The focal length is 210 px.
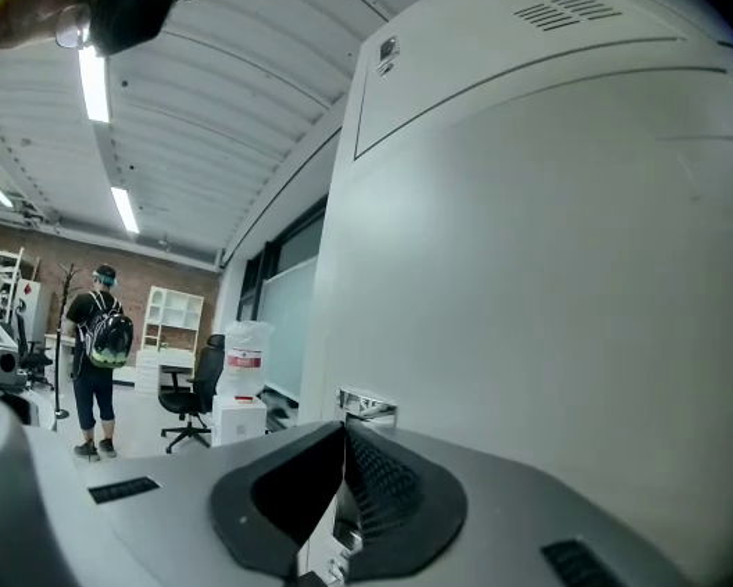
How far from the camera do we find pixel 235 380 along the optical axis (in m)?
0.991

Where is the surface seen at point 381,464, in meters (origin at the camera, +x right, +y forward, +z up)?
(0.007, 0.068, -0.068)

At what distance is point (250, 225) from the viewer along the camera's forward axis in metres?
2.383

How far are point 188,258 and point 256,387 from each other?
3547 millimetres

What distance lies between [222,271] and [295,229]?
2385 mm

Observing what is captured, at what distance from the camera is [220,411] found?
0.843m

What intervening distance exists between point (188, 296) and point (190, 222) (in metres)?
1.398

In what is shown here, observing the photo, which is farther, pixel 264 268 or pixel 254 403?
pixel 264 268

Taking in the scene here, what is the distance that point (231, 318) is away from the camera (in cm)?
290.9

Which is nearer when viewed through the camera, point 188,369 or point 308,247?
point 308,247

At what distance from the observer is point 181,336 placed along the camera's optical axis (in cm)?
291.8

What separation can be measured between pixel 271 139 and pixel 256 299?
1.787 m

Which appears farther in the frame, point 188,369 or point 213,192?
point 188,369

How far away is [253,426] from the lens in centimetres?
94.4

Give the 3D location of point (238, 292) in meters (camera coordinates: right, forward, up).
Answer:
(-2.076, 3.061, 0.062)

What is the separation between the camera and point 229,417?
86.4 centimetres

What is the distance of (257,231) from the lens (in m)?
2.470
